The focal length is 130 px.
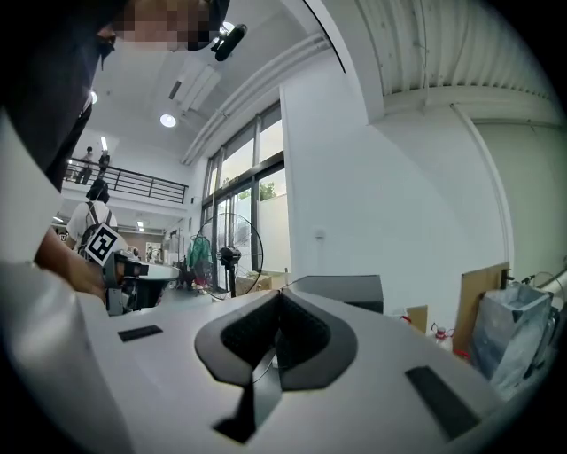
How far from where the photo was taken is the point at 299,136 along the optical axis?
5.642 ft

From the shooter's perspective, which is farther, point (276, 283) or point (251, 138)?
point (251, 138)

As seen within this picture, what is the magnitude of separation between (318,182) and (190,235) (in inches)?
160.27

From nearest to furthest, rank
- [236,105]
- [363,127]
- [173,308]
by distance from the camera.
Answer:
1. [363,127]
2. [173,308]
3. [236,105]

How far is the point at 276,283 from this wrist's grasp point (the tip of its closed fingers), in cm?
204.7

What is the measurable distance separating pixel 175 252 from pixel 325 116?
540.6 cm

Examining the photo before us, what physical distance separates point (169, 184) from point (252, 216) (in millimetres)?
4190

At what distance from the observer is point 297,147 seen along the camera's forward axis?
1725mm

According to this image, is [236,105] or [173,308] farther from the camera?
[236,105]

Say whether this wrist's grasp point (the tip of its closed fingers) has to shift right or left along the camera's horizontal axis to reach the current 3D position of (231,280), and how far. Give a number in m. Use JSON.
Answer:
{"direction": "left", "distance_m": 0.492}

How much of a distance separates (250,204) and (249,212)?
0.168m

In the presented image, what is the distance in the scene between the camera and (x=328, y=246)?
1355 millimetres

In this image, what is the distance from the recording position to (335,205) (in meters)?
1.358

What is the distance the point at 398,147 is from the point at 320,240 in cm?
130.9

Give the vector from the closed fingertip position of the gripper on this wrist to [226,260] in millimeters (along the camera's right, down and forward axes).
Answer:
(-518, 259, 1030)

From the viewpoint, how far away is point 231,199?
3.039 m

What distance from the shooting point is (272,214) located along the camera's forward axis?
2.303m

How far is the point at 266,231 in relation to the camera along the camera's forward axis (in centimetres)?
233.2

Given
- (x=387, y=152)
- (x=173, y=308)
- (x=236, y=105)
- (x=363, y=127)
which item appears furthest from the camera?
(x=236, y=105)

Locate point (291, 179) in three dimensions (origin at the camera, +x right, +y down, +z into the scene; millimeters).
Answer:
(94, -621, 1720)

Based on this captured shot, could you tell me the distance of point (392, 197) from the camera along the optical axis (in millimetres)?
1030

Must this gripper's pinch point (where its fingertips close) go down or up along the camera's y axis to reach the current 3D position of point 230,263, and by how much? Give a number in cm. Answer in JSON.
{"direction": "down", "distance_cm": 29.6}

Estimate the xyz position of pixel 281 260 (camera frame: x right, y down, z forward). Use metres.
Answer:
(-0.043, 0.542, 2.064)

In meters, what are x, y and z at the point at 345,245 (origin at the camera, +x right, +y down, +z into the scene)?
(0.613, 0.192, 1.258)

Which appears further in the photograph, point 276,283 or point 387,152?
point 276,283

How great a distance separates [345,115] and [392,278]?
1.951m

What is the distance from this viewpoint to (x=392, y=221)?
40.18 inches
